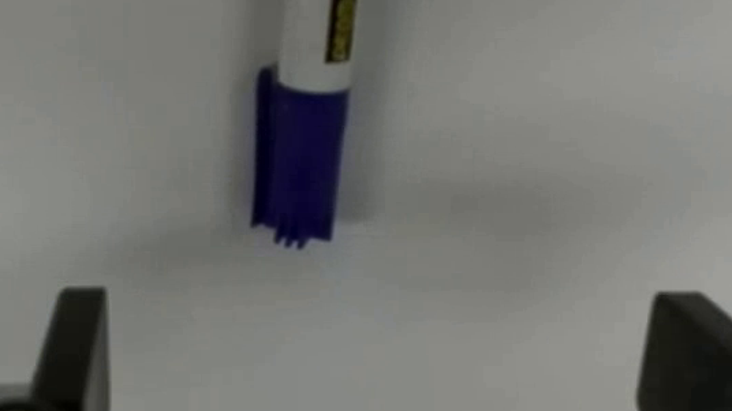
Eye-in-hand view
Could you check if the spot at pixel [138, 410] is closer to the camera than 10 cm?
no
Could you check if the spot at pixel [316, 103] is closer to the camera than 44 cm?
yes
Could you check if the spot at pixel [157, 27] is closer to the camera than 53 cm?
yes
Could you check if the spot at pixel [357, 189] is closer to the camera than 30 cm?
yes
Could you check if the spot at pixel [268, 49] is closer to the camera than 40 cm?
yes
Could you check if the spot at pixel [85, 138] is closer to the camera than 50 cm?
yes
